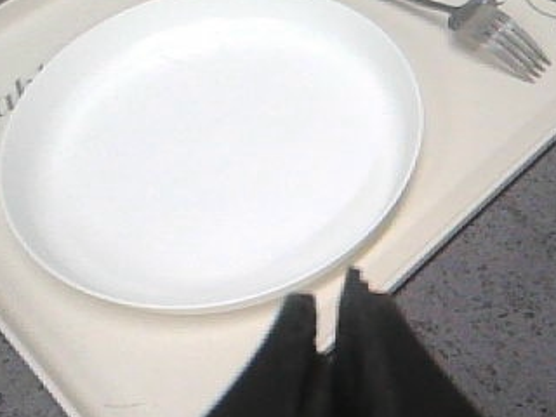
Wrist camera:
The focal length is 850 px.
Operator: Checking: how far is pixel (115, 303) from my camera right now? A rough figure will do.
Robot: 13 inches
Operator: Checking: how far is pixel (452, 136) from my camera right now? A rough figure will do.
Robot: 15 inches
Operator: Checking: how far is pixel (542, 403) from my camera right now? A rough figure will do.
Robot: 12 inches
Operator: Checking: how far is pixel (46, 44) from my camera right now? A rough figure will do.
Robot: 18 inches
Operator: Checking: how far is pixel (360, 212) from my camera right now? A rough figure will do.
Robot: 14 inches
